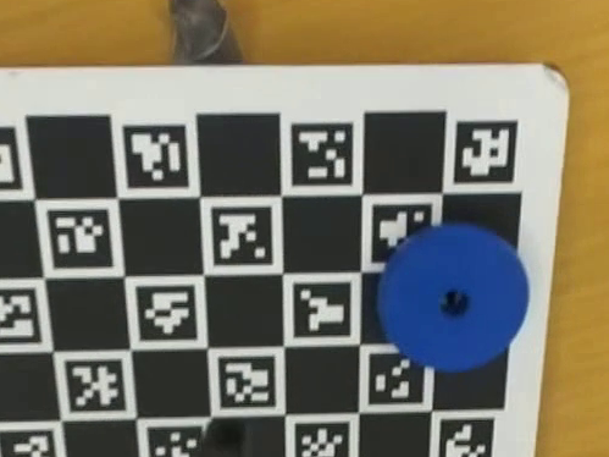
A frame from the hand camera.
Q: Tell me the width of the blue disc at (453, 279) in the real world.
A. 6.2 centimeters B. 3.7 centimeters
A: B.
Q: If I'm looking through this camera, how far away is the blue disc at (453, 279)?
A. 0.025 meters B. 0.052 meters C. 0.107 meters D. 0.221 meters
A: D.
